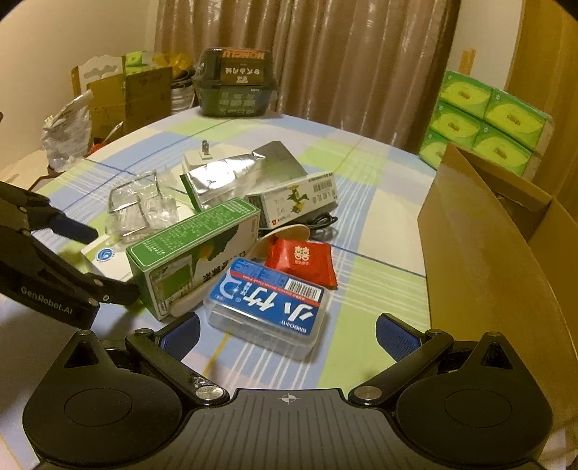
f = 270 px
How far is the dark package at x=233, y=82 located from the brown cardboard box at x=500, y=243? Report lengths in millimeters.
589 millimeters

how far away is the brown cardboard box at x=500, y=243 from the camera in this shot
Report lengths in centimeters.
14.3 centimeters

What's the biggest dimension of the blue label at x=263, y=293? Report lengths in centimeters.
7.4 centimeters

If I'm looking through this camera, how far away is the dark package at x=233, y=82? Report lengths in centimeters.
51.4 centimeters

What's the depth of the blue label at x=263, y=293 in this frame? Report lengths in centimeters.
19.3 centimeters

